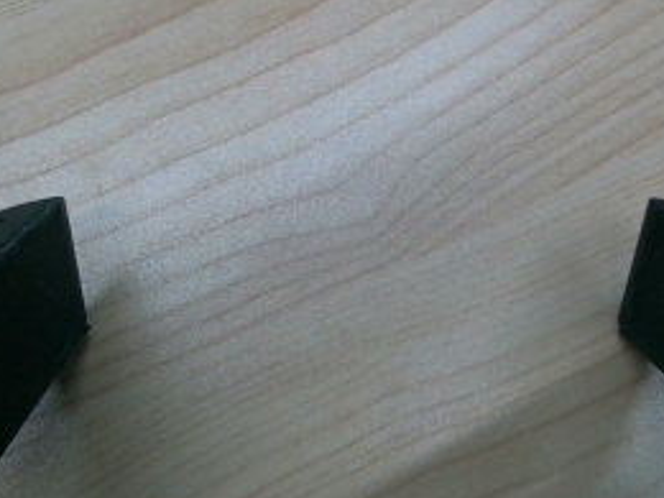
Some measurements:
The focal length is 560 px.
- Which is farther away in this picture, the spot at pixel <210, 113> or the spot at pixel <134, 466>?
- The spot at pixel <210, 113>.
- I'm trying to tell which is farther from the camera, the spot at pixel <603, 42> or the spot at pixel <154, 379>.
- The spot at pixel <603, 42>.
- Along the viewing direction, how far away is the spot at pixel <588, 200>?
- 10.7 cm.
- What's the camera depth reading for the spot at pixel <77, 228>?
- 10.1 cm.
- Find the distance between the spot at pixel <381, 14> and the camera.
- 12.1 cm.
